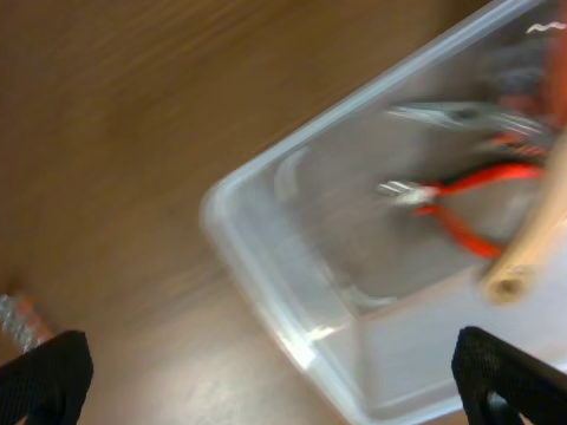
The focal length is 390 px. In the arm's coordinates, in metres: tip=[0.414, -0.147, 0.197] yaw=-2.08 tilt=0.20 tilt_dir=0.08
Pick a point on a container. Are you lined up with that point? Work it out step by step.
Container: at (357, 276)
Spot straight below the gripper: (304, 181)
Error right in the picture ≈ 0.045 m
Error up in the picture ≈ -0.077 m
Picture right, in the arm's axes = (cos(yaw), sin(yaw)) = (cos(-2.08), sin(-2.08)) = (-0.487, -0.873)
Picture up, in the arm's axes = (-sin(yaw), cos(yaw)) = (0.873, -0.487)
Move = error right * picture right + error up * picture up = 0.045 * (-0.487, -0.873) + (-0.077) * (0.873, -0.487) = (-0.089, -0.002) m
Goal = tip + move = (0.414, -0.147) + (-0.089, -0.002) = (0.325, -0.149) m
Distance to move = sqrt((-0.089)^2 + (-0.002)^2) = 0.089 m
Lined up (within 0.02 m)? 0.089 >= 0.02, so no
